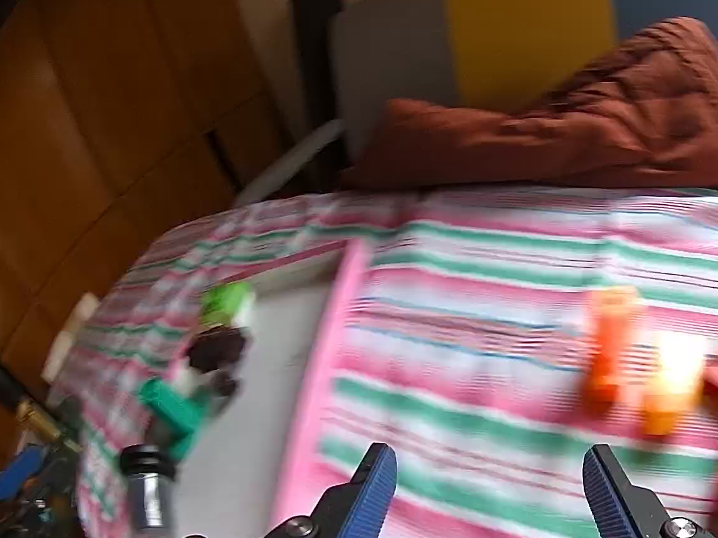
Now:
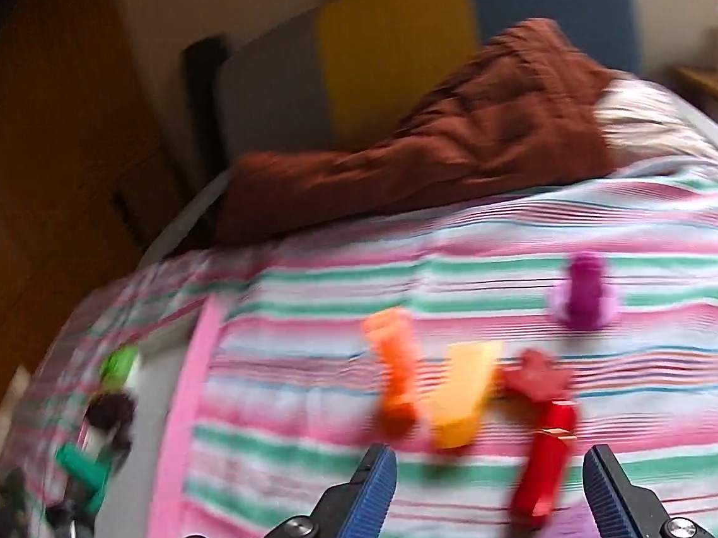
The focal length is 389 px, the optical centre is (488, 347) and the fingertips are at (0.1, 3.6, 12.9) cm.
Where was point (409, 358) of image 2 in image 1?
[622, 340]
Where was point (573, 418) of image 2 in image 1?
out of view
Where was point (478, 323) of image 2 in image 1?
[666, 314]
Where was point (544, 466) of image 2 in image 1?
out of view
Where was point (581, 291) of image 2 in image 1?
out of view
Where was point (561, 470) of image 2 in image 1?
out of view
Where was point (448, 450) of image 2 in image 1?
[652, 436]
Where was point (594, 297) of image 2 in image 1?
out of view
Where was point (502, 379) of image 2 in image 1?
[704, 374]
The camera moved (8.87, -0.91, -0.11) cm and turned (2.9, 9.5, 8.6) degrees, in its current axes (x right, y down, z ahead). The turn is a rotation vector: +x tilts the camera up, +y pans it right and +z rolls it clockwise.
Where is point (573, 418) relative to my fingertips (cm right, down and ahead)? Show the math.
Same point in image 1: out of view, so can't triangulate
Depth ≈ 19.9 cm
Right of the camera ≈ 4.5 cm
Down from the camera ≈ 3.7 cm
Offset = (right, down, depth) - fingertips = (4.5, 3.7, 19.9) - (0.1, 3.6, 12.9) = (4.4, 0.1, 7.0) cm
Between the fingers? no
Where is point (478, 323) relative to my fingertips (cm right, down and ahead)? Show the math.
Same point in image 1: (666, 314)
Lens distortion: too large to triangulate
Depth ≈ 27.8 cm
Right of the camera = (x - centre x) · depth / focal length = (478 - 488) · 27.8 / 389 = -0.7 cm
Down from the camera = (y - centre y) · depth / focal length = (323 - 347) · 27.8 / 389 = -1.7 cm
Offset = (right, down, depth) - fingertips = (-0.7, -1.7, 27.8) - (0.1, 3.6, 12.9) = (-0.8, -5.3, 14.9) cm
Between the fingers? no
